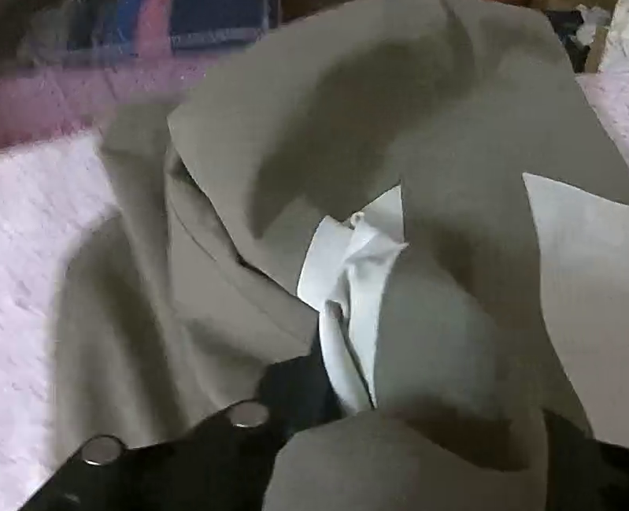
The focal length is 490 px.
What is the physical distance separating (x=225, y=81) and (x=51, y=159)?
11.23 inches

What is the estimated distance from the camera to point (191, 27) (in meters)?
1.01

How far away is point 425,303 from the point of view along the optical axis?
0.328 feet

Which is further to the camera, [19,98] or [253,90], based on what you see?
[19,98]

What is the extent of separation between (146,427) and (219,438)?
5.07 inches

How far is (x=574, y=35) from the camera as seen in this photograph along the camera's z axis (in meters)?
1.21

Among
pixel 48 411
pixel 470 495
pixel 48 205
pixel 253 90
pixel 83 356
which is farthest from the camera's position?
pixel 48 205

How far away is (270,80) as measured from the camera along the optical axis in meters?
0.17

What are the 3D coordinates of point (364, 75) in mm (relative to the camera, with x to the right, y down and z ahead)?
(19, -69, 179)

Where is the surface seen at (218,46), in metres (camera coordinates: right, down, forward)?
(-0.233, -0.472, 1.033)

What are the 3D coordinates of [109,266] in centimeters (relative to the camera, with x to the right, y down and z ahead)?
(-10.4, 0.7, 23.2)

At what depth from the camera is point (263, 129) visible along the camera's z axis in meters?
0.16

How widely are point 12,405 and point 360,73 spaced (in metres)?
0.28

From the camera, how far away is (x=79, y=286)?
224 millimetres

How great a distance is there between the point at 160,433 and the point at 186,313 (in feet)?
0.17

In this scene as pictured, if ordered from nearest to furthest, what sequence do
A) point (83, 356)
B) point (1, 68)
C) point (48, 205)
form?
point (83, 356) → point (48, 205) → point (1, 68)

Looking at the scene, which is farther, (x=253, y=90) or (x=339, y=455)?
(x=253, y=90)

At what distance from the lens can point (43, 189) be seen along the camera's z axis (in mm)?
362

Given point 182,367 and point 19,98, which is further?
point 19,98

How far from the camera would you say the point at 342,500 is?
0.06 metres

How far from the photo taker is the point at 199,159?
168mm

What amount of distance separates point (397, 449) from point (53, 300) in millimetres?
297

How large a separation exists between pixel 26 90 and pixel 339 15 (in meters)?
1.24
